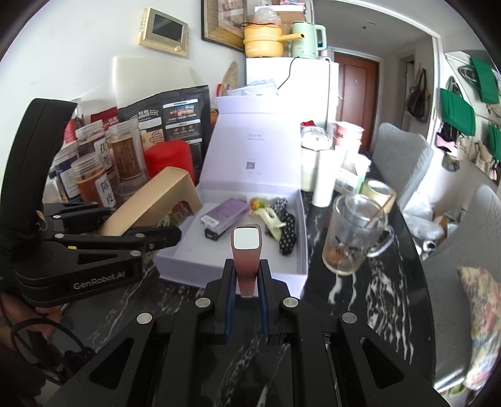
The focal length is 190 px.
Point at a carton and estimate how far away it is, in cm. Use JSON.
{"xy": [150, 200], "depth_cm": 14.4}
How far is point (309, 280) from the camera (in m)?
0.28
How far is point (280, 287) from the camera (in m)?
0.09
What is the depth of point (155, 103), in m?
0.37
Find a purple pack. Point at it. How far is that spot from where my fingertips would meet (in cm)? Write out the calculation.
Where the fingertips would meet: at (247, 266), depth ≈ 12.9 cm
Purple pack: at (224, 213), depth ≈ 35.4 cm
Forward = object depth − fingertip depth = 35.4 − 12.9 = 22.5 cm
Right of the fingertips ≈ -4.1 cm
Down from the fingertips ≈ -3.7 cm
Total distance = √(forward² + right² + down²) = √(22.5² + (-4.1)² + (-3.7)²) = 23.2 cm
